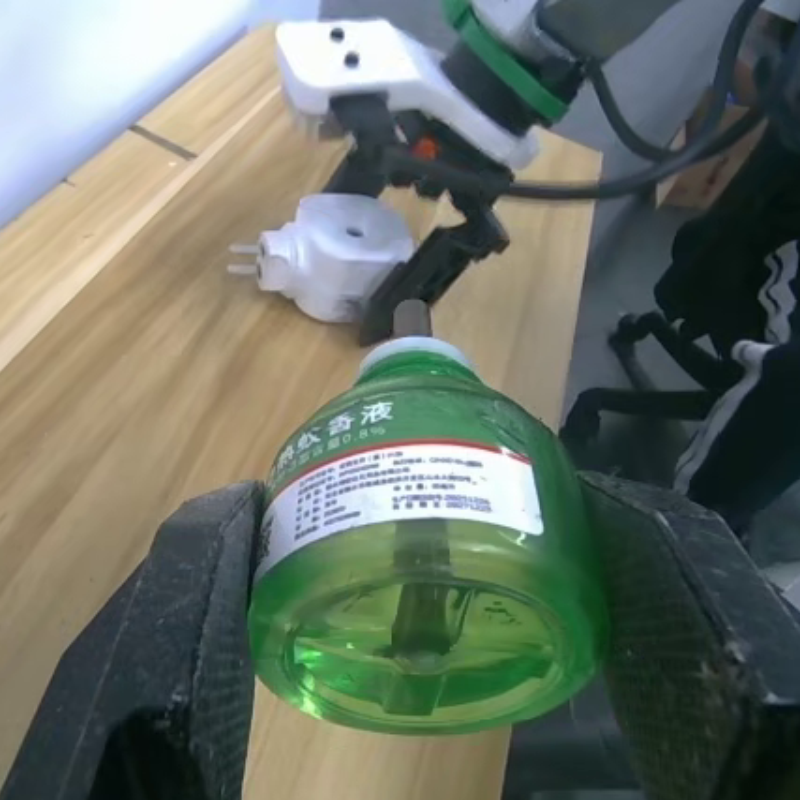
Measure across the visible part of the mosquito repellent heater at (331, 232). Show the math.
Actual size ≈ 6.2 cm
Endpoints: (293, 301), (352, 195)
Size in the image = √((352 - 293)² + (301 - 195)²) = 121 px
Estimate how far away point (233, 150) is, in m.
0.455
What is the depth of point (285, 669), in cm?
8.7
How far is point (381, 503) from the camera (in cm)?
7.7
